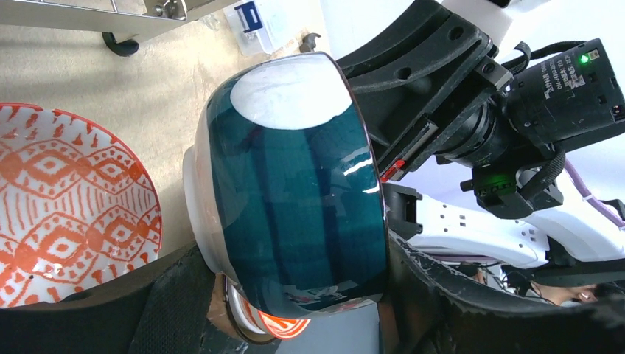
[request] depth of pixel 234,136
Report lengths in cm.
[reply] 9.5 cm
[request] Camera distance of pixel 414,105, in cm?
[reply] 18.3 cm
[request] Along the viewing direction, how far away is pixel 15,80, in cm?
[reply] 17.5 cm
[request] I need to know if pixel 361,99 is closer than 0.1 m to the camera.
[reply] no
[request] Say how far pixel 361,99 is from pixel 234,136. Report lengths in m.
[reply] 0.103 m
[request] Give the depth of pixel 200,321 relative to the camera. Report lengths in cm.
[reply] 11.8 cm
